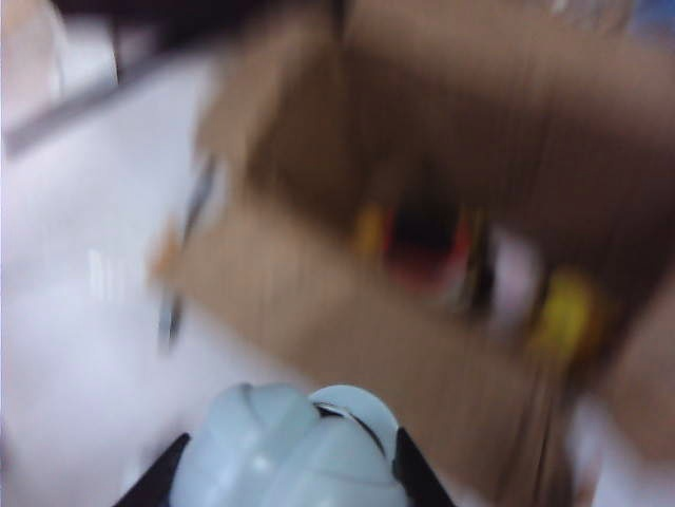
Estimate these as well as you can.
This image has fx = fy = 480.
1. Let me know the depth of the point at (351, 268).
About 20.4 centimeters.
2. Is the point at (490, 342) more than 27 centimeters from where the picture was taken? (Y/N)
N.
3. Range to the point at (403, 212)?
About 32.0 centimeters.
4. Is the point at (501, 166) farther from the camera than the doll at (290, 449), or is it the other way around?
The point at (501, 166).
